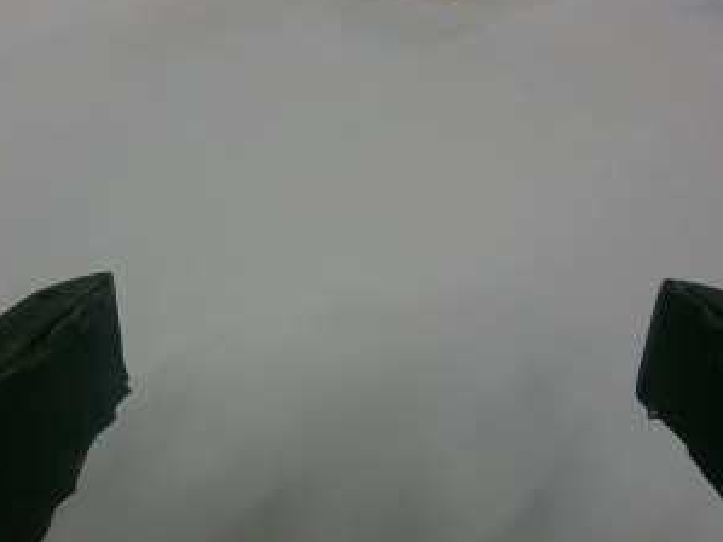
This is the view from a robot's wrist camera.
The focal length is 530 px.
What's the range from the camera to the point at [523, 18]? Measure in inches.
=> 12.8 in
How far does the point at [211, 117] lie from the point of view of this shot? Measure in inches.
=> 9.1 in
whether the point at [663, 407] is farther from the viewer than the point at [407, 153]
Answer yes or no.
=> No
Calculate the distance from the point at [663, 407] to the point at [211, 117]. Measure in inches.
=> 8.1 in
Depth-wise, the point at [506, 64] or the point at [596, 235]: which comes first?
=> The point at [596, 235]
